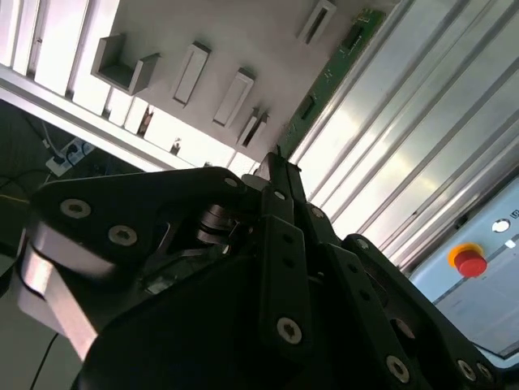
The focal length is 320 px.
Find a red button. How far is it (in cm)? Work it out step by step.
Pixel: (468, 261)
Opposite edges: (460, 244), (473, 277)
Span in pixels = sqrt((473 - 460)**2 + (277 - 244)**2) = 35 px
Actual span ~ 3.7 cm
Distance = focal length * actual span / span in pixels = 320 * 3.7 / 35 = 33.8 cm
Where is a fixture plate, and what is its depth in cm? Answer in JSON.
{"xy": [242, 41], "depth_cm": 28.7}
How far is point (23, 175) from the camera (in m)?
1.357
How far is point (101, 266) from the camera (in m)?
0.068
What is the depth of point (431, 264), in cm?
37.4
